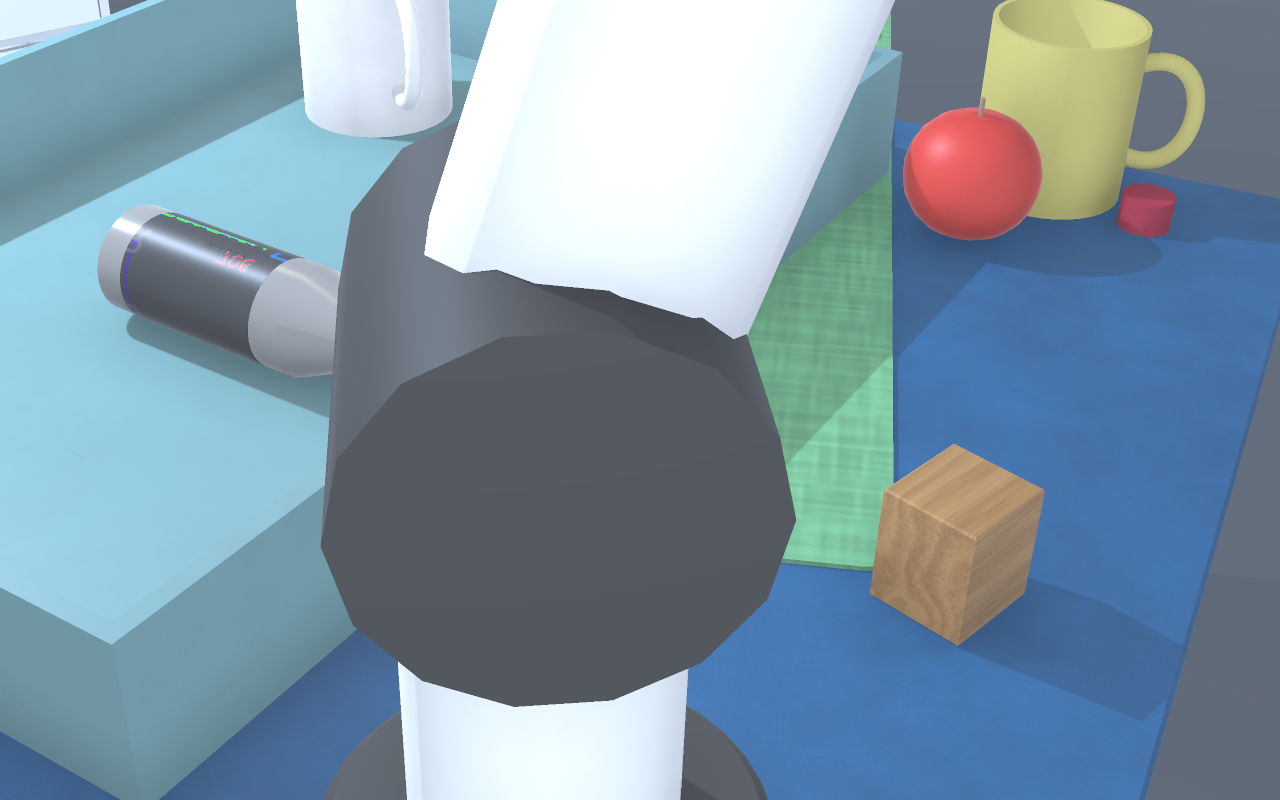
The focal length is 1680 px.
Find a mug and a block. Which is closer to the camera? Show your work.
Mug: pixel (375, 65), depth ≈ 98.6 cm
Block: pixel (955, 542), depth ≈ 63.1 cm
Depths: 63.1 < 98.6
Closer: block
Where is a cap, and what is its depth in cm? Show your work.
Position in the image: (1146, 210)
Edge pixels: (1120, 204), (1171, 215)
Size in the image = sqrt((1171 - 1120)^2 + (215 - 204)^2) = 52 px
Actual size ≈ 2.8 cm
Distance from the camera = focal length * actual size / size in the image = 1680 * 2.8 / 52 = 90.5 cm
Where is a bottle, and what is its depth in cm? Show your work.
Position in the image: (222, 289)
Edge pixels: (204, 341), (243, 236)
Size in the image = sqrt((243 - 204)^2 + (341 - 236)^2) = 112 px
Actual size ≈ 5.2 cm
Distance from the camera = focal length * actual size / size in the image = 1680 * 5.2 / 112 = 78.0 cm
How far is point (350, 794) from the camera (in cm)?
53.3
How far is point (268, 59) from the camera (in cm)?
108.5
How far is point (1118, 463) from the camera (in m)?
0.758
